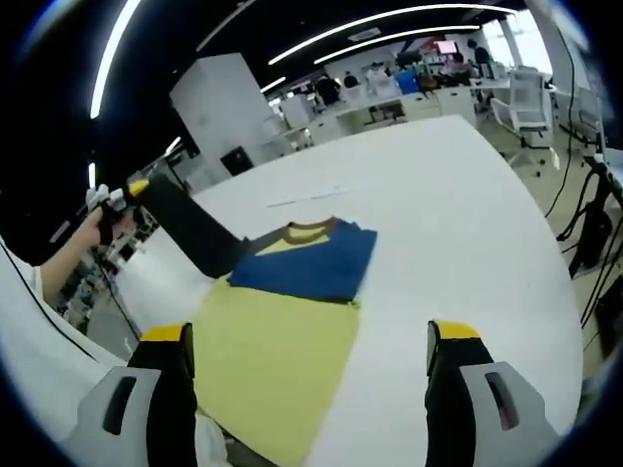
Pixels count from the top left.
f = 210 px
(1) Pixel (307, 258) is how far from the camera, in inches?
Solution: 15.7 in.
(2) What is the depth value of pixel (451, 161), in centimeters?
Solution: 44.7 cm.
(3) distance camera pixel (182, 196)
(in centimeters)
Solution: 41.0 cm.
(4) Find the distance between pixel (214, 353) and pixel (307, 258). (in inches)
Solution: 9.9 in.
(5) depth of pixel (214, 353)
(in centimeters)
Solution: 30.2 cm.
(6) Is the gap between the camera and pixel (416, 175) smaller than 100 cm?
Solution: Yes.
